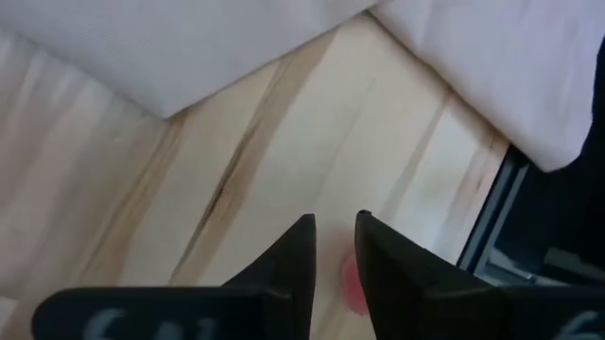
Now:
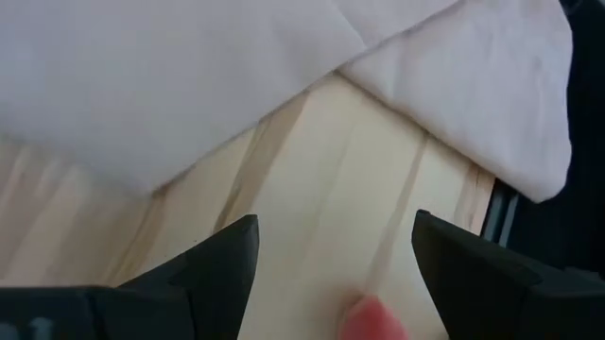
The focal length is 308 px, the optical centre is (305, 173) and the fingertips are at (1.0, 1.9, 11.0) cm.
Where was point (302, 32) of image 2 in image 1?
out of view
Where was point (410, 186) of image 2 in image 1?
[426, 143]
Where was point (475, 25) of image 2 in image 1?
out of view
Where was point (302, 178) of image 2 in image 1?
[320, 122]
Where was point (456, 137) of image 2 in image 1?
[478, 97]
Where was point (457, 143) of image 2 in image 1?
[478, 104]
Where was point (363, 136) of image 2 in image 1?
[385, 85]
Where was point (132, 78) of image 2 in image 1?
out of view
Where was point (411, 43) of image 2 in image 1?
out of view
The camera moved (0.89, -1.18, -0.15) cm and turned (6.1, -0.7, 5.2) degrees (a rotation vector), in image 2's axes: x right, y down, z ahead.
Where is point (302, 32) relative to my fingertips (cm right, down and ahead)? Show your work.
Match in image 1: out of view, so can't triangulate
Depth ~ 13.7 cm
Right of the camera = (x - centre x) * depth / focal length = (302 - 305) * 13.7 / 308 = -0.1 cm
Down from the camera = (y - centre y) * depth / focal length = (32 - 173) * 13.7 / 308 = -6.3 cm
Offset = (right, down, depth) - fingertips = (-0.1, -6.3, 13.7) - (1.0, 1.9, 11.0) = (-1.1, -8.2, 2.7) cm
Is that point where the fingertips would close? no
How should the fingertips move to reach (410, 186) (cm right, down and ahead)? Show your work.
Match in image 1: (426, 143)
Lens distortion: small
Without the rotation = (426, 143) rotated by (-6.1, 0.7, -5.2) degrees = (428, 165)
Parallax in y = 165 - 186 = -21 px
Pixels from centre = 165 - 173 = -8 px
Depth = (focal length * move down - pixels from centre * move ahead) / parallax = (308 * (-1.18) - (-8) * (-0.15)) / (-21) = (-363.44 - 1.2) / (-21) = -364.64 / (-21) = 17.4 cm
Right of the camera = (x - centre x) * depth / focal length = (410 - 305) * 17.4 / 308 = 5.9 cm
Down from the camera = (y - centre y) * depth / focal length = (186 - 173) * 17.4 / 308 = 0.7 cm
Offset = (right, down, depth) - fingertips = (5.9, 0.7, 17.4) - (1.0, 1.9, 11.0) = (4.9, -1.2, 6.4) cm
Is that point where the fingertips would close? no
